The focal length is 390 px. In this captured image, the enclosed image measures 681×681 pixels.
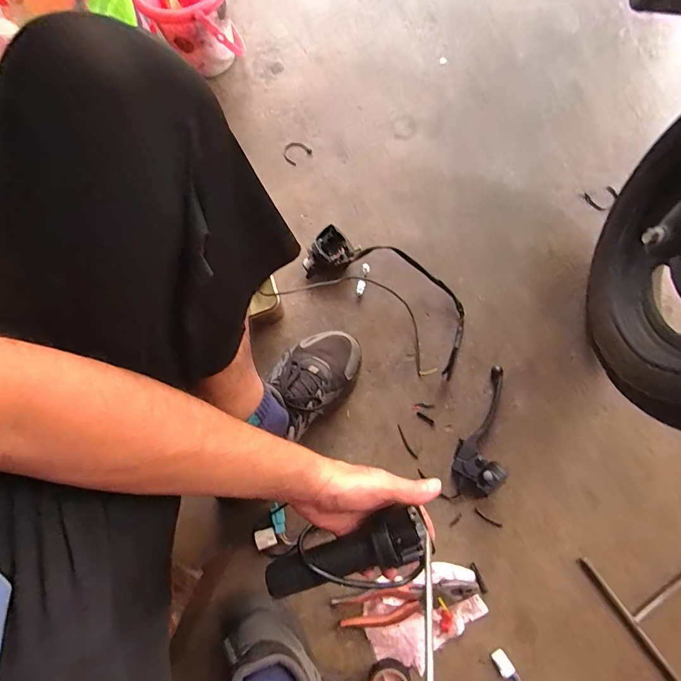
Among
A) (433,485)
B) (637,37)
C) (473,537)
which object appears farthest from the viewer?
(637,37)

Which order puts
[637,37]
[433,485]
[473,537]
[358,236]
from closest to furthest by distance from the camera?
[433,485] < [473,537] < [358,236] < [637,37]

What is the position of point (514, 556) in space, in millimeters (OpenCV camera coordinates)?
(248, 307, 552)

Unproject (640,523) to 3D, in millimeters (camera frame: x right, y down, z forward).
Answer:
(439, 267, 568)

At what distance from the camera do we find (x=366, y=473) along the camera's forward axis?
0.357 meters

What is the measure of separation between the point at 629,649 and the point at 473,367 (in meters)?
0.434

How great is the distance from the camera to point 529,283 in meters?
0.613

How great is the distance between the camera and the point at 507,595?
1.776ft

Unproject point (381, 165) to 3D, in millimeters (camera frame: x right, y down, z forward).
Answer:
(71, -300, 666)

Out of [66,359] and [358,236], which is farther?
[358,236]

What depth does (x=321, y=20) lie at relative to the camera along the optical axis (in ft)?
2.420

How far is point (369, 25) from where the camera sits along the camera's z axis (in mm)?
728

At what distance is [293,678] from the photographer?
1.481 feet

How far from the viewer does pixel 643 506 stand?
0.569 meters

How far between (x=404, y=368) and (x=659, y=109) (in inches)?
26.24

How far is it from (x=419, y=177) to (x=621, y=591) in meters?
0.687

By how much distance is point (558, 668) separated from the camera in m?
0.527

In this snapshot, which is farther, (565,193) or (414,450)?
(565,193)

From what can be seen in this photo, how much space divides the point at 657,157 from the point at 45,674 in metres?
0.785

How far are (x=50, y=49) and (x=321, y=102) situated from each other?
0.569m

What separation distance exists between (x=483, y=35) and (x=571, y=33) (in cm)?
16.9

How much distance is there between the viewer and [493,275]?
62.3 cm
